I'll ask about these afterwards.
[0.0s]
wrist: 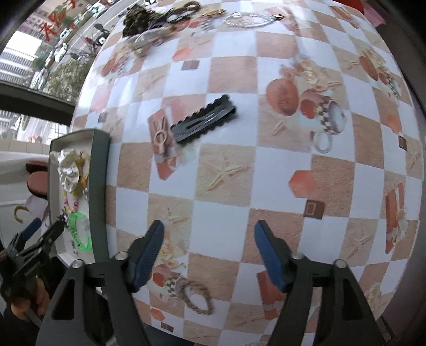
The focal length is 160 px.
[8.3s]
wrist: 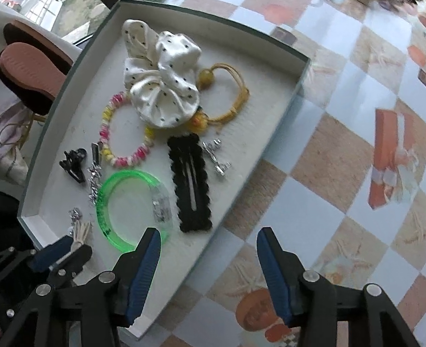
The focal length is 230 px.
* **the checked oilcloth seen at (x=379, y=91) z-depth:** 166 mm.
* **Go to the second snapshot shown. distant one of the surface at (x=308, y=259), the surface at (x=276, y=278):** The surface at (x=308, y=259).
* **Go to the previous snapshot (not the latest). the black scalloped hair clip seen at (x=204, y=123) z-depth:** 180 mm.
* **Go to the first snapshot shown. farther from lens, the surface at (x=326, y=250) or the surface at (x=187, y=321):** The surface at (x=187, y=321).
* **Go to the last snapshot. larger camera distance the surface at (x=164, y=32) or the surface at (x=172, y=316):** The surface at (x=172, y=316).
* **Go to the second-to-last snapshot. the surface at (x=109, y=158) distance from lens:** 227 mm.
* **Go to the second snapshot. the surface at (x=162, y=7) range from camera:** 173 mm.
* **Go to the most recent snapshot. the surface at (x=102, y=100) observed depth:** 214 mm.
